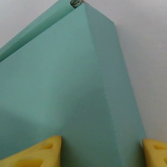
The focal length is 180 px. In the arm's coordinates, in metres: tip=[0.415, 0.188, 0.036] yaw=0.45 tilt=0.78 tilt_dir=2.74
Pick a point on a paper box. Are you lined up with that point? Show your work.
Paper box: pixel (56, 86)
Going straight down, the gripper lands at: (104, 147)
Error right in the picture: about -0.017 m
Error up in the picture: about 0.033 m
Picture right, in the arm's axes = (cos(yaw), sin(yaw)) = (cos(0.45), sin(0.45)) = (0.900, 0.435)
Picture up, in the arm's axes = (-sin(yaw), cos(yaw)) = (-0.435, 0.900)
Move = error right * picture right + error up * picture up = -0.017 * (0.900, 0.435) + 0.033 * (-0.435, 0.900) = (-0.030, 0.022) m
Target = tip + move = (0.415, 0.188) + (-0.030, 0.022) = (0.385, 0.210) m
Length of the move = sqrt((-0.030)^2 + 0.022^2) = 0.037 m
Lined up (within 0.02 m)? 0.037 >= 0.02, so no
